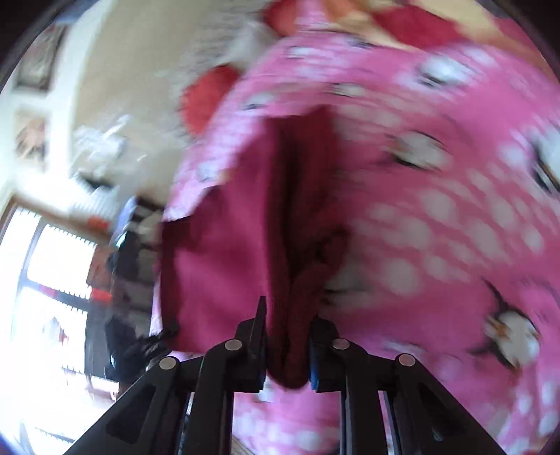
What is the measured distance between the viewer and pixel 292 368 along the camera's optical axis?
0.307 feet

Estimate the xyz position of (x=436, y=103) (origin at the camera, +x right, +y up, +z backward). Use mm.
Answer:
(123, 115, -108)

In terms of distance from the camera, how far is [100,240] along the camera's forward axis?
6.299 feet

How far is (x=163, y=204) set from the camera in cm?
184.1

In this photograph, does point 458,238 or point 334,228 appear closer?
point 458,238

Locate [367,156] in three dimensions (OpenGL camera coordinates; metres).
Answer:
(0.067, 0.072, -0.149)

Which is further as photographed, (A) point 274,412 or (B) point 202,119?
(B) point 202,119

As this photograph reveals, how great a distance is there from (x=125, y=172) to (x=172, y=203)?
1.480 meters

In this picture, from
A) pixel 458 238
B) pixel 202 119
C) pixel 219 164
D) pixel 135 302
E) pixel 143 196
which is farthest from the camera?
pixel 135 302

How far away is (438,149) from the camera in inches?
4.20

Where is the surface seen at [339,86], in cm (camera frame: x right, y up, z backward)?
(6.7, 18.5, -19.1)

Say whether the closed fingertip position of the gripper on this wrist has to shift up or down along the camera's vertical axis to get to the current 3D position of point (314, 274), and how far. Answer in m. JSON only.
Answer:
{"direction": "up", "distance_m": 0.022}

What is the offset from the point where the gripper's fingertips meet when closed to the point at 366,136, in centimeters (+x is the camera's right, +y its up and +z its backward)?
(7.1, 13.2, -2.8)

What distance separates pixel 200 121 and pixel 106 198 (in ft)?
5.447

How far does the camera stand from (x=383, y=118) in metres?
0.149

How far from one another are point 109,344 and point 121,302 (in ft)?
7.031

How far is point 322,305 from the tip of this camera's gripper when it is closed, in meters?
0.025

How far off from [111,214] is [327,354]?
8.471 ft

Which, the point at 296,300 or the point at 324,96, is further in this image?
the point at 324,96

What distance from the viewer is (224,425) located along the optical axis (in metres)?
0.043

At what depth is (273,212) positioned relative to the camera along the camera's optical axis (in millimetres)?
122

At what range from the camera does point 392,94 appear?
0.145m

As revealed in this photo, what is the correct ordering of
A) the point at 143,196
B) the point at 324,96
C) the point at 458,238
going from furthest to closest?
the point at 143,196
the point at 324,96
the point at 458,238

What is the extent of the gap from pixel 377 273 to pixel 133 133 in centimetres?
176.7

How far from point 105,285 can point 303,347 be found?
94.04 inches

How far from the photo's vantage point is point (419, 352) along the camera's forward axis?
0.083 meters

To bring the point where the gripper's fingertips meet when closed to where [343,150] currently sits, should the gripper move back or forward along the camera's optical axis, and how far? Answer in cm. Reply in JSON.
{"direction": "forward", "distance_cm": 3.9}
